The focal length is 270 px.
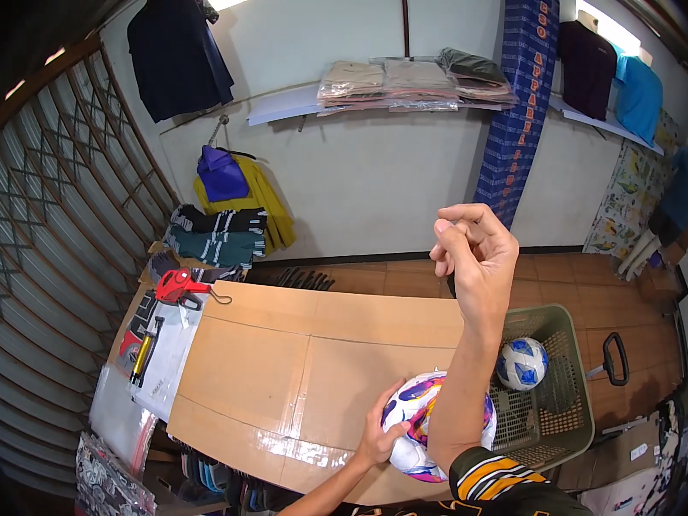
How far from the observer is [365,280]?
1.855 meters

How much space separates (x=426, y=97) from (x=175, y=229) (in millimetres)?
1235

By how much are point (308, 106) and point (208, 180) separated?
668mm

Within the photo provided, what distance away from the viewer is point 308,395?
0.531 meters

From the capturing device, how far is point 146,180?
150.2 cm

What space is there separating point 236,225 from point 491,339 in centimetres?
103.4

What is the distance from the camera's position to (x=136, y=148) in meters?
1.342

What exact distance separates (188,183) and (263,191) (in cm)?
68.4

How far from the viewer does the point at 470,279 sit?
210mm

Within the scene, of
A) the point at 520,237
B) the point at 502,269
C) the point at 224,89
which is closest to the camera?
the point at 502,269

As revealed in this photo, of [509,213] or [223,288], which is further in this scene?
[509,213]

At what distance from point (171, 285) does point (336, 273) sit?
1.294m

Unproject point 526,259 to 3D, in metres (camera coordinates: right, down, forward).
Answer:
(1.421, 0.001, 1.703)

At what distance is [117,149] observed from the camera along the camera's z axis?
3.912 ft

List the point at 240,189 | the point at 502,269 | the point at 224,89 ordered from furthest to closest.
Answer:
the point at 240,189 → the point at 224,89 → the point at 502,269

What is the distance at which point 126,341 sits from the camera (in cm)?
79.7

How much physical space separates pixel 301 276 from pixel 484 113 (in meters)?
1.296

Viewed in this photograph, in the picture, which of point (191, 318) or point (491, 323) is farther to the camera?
point (191, 318)

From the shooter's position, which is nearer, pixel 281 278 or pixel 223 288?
pixel 223 288

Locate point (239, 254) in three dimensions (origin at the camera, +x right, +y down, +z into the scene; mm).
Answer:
(-413, -14, 987)

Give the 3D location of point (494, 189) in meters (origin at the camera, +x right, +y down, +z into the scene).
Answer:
(0.766, -0.354, 1.158)

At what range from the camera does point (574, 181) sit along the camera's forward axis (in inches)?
46.65

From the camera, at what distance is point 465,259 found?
21.3 cm
